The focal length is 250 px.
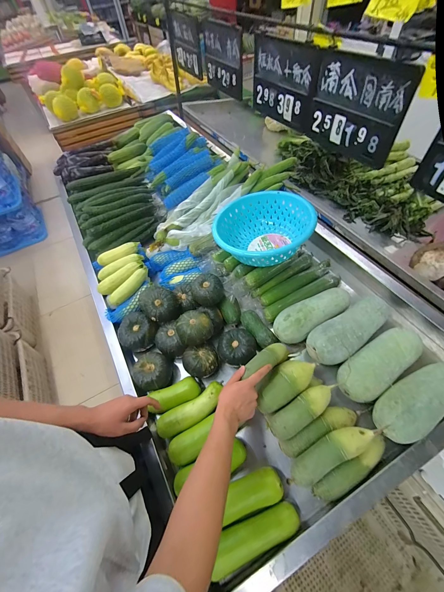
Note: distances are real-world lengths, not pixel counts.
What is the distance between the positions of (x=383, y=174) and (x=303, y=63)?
72.6cm

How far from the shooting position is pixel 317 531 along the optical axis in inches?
19.12

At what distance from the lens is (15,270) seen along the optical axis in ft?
6.73

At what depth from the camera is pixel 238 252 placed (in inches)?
28.27

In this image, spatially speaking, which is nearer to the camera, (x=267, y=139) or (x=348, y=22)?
(x=348, y=22)

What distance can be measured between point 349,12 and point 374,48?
105 mm

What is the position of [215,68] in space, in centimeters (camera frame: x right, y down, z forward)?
(-3.0, -103.9, 112.5)

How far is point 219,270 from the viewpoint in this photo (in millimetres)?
883

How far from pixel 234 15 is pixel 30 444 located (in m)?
1.38

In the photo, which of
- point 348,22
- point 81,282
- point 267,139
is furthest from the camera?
point 81,282

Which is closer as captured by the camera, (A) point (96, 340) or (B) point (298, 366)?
(B) point (298, 366)

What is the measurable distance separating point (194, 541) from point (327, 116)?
102.3cm

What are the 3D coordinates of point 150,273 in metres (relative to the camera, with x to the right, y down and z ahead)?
(-0.295, -0.092, 1.017)

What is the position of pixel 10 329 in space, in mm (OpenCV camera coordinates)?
(-1251, 197, 1454)

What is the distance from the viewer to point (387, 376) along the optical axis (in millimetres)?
580

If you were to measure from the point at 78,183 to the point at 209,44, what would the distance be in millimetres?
843

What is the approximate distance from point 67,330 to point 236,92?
182.0 cm

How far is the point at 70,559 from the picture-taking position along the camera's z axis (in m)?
0.23

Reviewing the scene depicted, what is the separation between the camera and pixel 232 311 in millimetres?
794

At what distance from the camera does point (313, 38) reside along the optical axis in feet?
2.23

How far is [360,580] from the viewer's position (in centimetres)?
81.3

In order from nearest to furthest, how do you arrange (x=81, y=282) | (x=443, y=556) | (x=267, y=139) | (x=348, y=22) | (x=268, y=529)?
1. (x=268, y=529)
2. (x=348, y=22)
3. (x=443, y=556)
4. (x=267, y=139)
5. (x=81, y=282)
